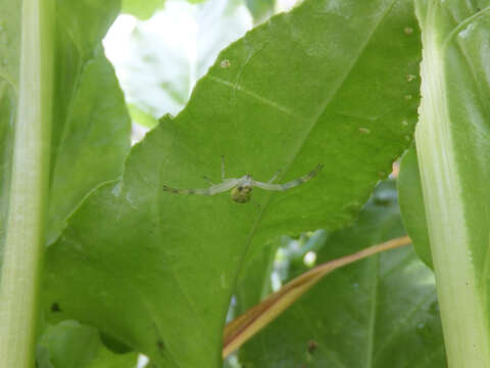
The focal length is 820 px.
How far into the scene is the spider near column 243, row 185, counting from the camera? Answer in a sentence.
It's about 4.5in away.
Is the distance from the camera to point column 317, row 161 smaller than the distance from the camera to point column 115, row 96?
yes
Is point column 422, row 280 less than 12in out from the lens?
yes
Camera-to-point column 172, row 204 range? Tell me briefly.
4.5in.
